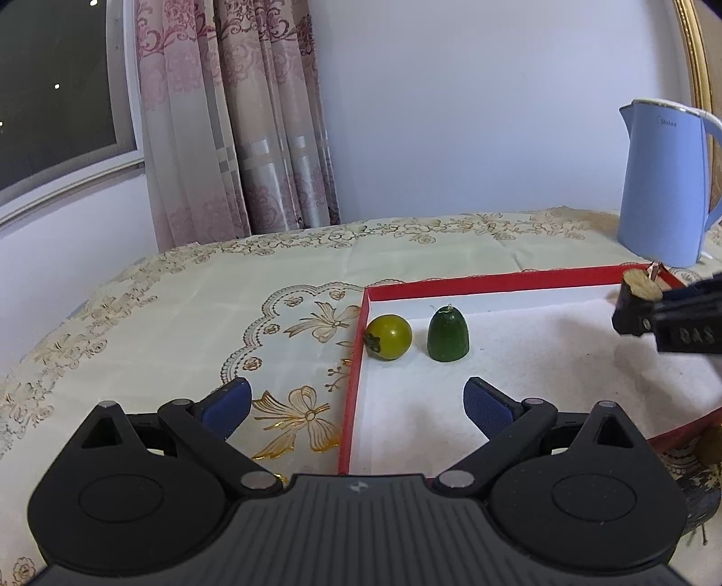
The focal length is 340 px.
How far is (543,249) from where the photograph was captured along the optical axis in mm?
408

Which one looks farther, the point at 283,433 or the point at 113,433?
the point at 283,433

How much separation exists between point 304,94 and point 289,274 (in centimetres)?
86.9

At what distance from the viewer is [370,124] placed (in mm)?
1130

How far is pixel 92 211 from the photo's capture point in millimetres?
669

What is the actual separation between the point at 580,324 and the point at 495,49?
3.490 ft

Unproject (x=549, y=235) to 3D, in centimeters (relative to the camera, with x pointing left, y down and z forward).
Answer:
(-29.2, -9.8, 45.2)

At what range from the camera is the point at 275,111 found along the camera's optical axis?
869 mm

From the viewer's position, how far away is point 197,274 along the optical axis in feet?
1.582

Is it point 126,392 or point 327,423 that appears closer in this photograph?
point 327,423

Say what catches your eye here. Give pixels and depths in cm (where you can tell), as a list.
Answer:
- round yellow-green fruit [389, 337]: 24.5 cm
- small brown fruit [711, 444]
- stump [641, 289]: 16.7 cm
- dark green cone-shaped fruit [448, 334]: 23.6 cm
- embroidered tablecloth [181, 307]: 39.5 cm

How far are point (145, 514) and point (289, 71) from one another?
114.8cm

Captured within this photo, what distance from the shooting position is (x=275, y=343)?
0.991 ft

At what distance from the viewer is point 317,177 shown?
3.517 feet

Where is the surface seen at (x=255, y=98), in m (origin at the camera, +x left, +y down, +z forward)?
(0.274, -0.536, 0.752)

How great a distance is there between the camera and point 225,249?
57.3 cm

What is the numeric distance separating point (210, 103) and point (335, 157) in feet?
2.025

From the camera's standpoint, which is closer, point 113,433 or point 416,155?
point 113,433
